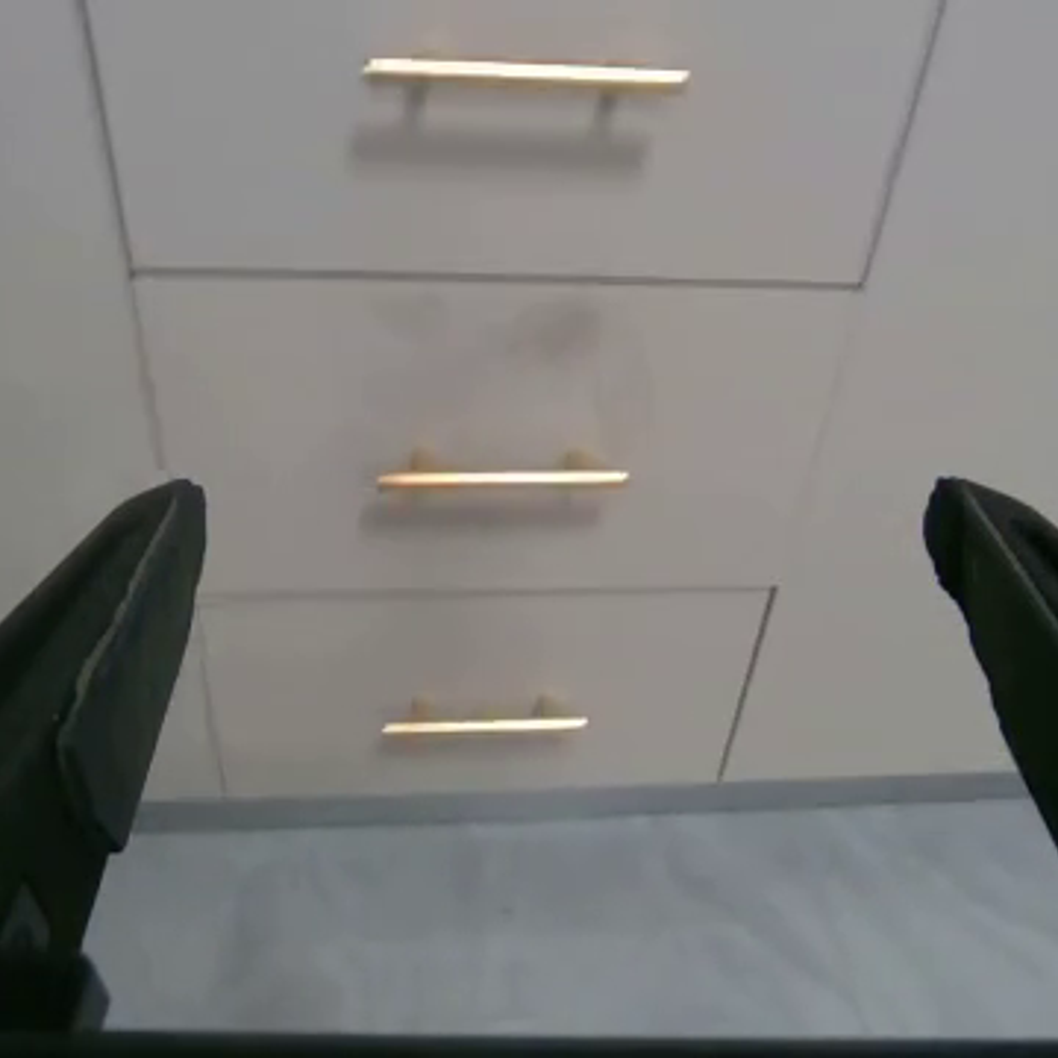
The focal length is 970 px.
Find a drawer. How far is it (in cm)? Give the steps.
Location: (292, 166)
Edge pixels: (113, 141), (897, 141)
Size in the image = 897 − 113 = 784 px
Actual size ≈ 40.2 cm
Distance from the camera = focal length × actual size / size in the image = 970 × 40.2 / 784 = 49.7 cm
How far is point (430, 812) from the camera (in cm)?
81.5
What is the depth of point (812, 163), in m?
0.510
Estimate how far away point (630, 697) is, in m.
0.763
